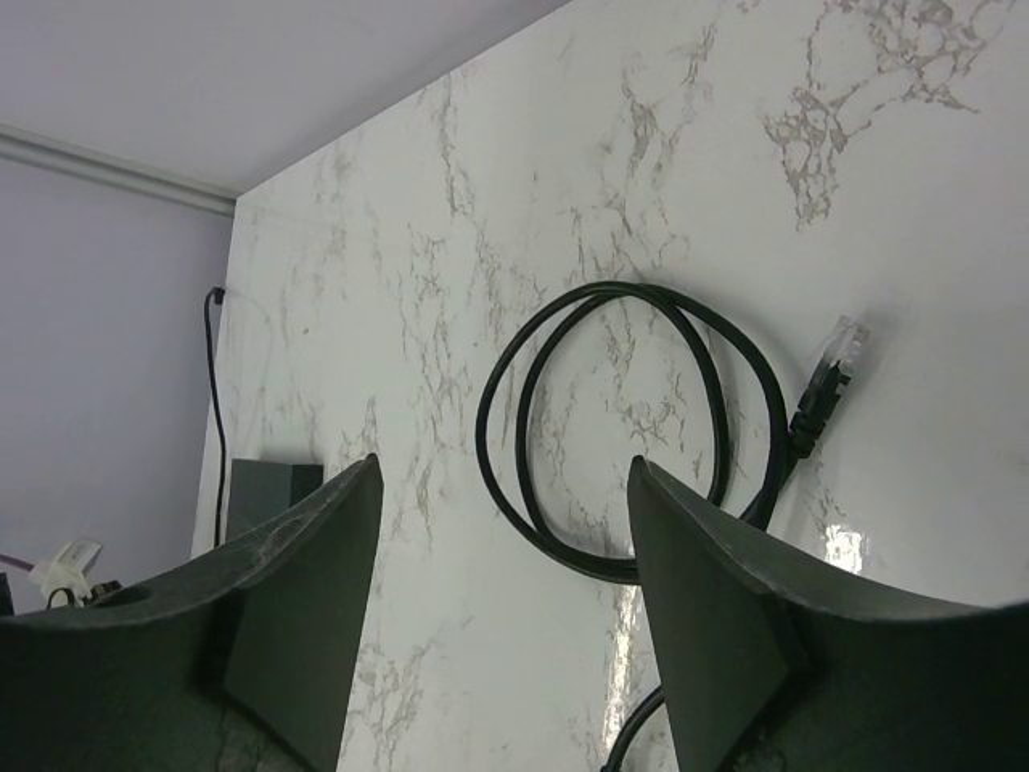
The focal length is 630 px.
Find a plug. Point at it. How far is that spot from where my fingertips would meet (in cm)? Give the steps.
Where the fingertips would meet: pixel (503, 475), depth ≈ 14.9 cm
Plug: pixel (830, 378), depth ≈ 19.2 cm
Ahead = object depth - fingertip depth = 19.2 - 14.9 = 4.3 cm
Right of the fingertips ≈ 10.0 cm
Down from the fingertips ≈ -2.3 cm
Distance = sqrt(ahead^2 + right^2 + down^2) = sqrt(4.3^2 + 10.0^2 + (-2.3)^2) = 11.1 cm
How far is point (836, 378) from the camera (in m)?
0.191
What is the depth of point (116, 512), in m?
0.766
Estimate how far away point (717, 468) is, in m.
0.226
